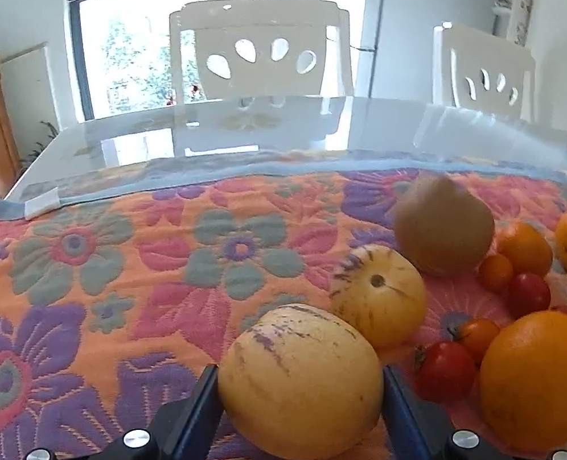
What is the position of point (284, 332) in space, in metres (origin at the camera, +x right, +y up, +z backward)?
(0.000, -0.030, -0.101)

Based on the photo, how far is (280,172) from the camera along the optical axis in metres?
0.286

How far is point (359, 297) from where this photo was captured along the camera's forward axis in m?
0.140

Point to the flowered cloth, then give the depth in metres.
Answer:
(73, 308), 0.164 metres

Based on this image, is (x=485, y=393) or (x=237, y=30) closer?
(x=485, y=393)

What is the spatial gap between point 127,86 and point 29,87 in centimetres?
54.0

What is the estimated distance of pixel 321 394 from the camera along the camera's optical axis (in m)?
0.088

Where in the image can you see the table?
[243,120]

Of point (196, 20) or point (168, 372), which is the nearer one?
point (168, 372)

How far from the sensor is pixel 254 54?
63.9cm

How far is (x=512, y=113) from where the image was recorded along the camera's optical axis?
2.418 ft

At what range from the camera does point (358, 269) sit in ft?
0.478

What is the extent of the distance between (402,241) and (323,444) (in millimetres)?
129

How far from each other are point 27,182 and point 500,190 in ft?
1.604

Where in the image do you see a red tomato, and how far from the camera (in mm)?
[446, 371], 123 mm

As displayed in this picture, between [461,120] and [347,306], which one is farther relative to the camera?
[461,120]

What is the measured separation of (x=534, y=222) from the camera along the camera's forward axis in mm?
250

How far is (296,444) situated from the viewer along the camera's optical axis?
0.284ft

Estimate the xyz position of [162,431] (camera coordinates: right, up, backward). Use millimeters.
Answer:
(-32, -50, -75)

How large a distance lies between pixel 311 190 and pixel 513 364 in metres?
0.188

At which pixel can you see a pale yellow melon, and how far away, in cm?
(300, 382), 8.9 cm
